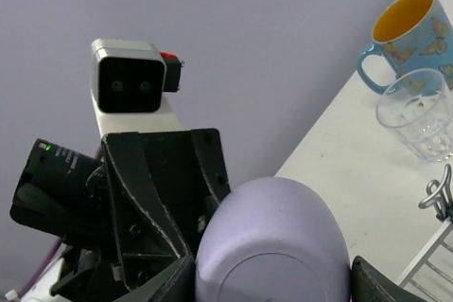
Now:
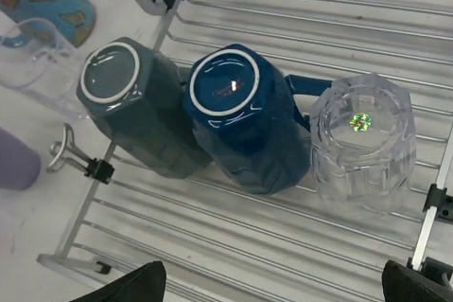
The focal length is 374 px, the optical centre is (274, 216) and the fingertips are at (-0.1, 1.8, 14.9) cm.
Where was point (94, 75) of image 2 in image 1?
out of view
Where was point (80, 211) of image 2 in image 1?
[427, 251]
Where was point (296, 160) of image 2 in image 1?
out of view
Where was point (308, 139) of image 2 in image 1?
out of view
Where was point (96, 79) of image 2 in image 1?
out of view
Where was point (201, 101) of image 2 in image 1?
out of view
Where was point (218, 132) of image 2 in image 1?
out of view
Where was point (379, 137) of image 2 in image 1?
out of view
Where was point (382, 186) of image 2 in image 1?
out of view
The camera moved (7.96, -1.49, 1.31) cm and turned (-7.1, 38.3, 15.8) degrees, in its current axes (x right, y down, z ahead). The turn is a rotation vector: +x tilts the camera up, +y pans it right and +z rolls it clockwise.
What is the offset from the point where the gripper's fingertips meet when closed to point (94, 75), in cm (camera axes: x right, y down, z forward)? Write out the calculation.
Same point in image 1: out of view, so can't triangulate
Depth by eye ≈ 25.9 cm
Right of the camera ≈ -12.7 cm
Down from the camera ≈ -9.9 cm
From the fingertips = (right, down, depth) - fingertips = (-12.7, -9.9, 25.9) - (-0.1, 1.8, 14.9) = (-12.6, -11.7, 11.0) cm
Between the fingers? no
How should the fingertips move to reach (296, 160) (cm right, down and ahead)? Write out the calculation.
Same point in image 1: out of view, so can't triangulate
Depth by eye ≈ 29.1 cm
Right of the camera = (x - centre x) × depth / focal length = (296 - 274) × 29.1 / 374 = 1.7 cm
Down from the camera = (y - centre y) × depth / focal length = (160 - 216) × 29.1 / 374 = -4.4 cm
From the fingertips = (right, down, depth) - fingertips = (1.7, -4.4, 29.1) - (-0.1, 1.8, 14.9) = (1.8, -6.2, 14.2) cm
Between the fingers? no
